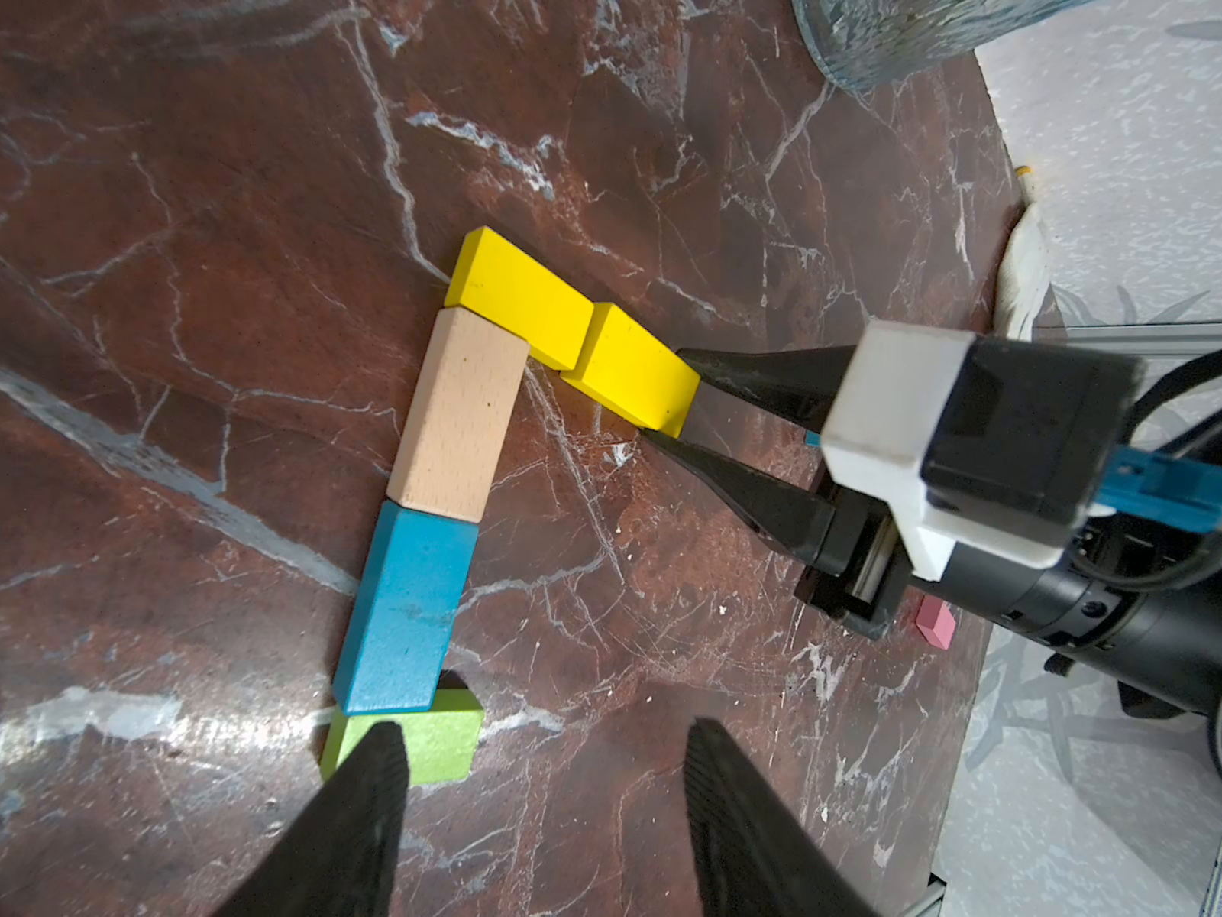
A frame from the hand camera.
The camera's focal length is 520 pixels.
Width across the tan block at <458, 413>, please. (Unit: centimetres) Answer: It measures about 3.2cm.
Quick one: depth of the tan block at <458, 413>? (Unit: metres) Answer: Estimated at 0.160m.
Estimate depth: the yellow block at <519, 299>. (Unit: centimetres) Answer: Close to 17.0cm.
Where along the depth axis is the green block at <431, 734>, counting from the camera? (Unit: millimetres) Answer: 173mm or so.
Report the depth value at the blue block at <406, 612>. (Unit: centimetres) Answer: Close to 15.9cm.
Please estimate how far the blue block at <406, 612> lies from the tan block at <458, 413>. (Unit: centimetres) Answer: It comes to 6.0cm.
